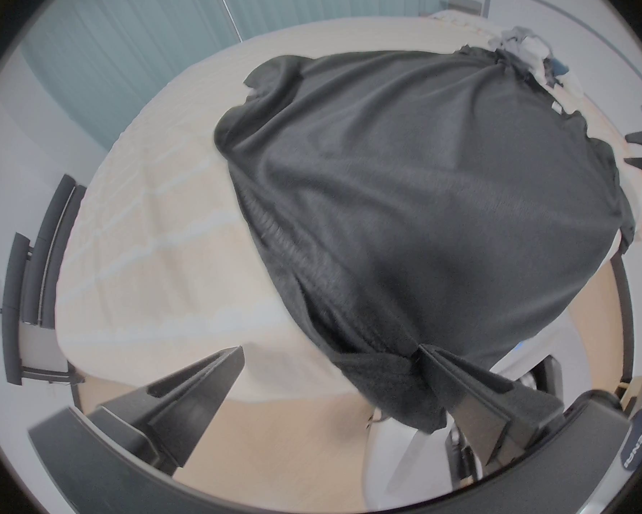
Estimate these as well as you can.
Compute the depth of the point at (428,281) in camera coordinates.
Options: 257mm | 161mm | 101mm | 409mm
101mm
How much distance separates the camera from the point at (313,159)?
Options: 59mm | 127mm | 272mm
127mm
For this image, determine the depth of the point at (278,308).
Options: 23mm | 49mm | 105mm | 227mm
105mm
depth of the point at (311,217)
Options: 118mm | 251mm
118mm
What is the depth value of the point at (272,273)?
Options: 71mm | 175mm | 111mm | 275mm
111mm
